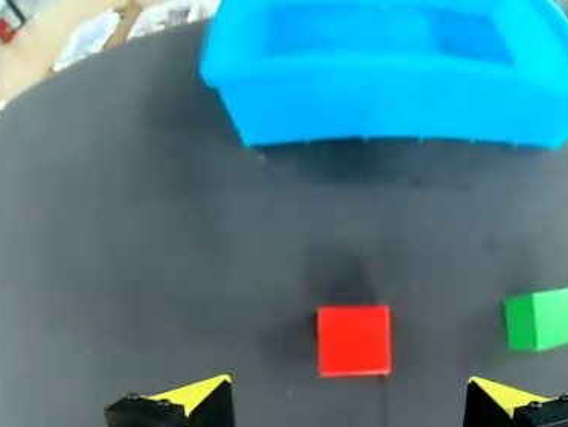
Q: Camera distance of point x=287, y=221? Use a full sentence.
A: From where the picture was taken, point x=287, y=221 is about 176 mm away.
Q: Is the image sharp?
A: No, it's somewhat blurry.
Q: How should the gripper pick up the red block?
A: Center the open jaws around it, lower, and close gently on opposite sides.
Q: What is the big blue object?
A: A plastic bin.
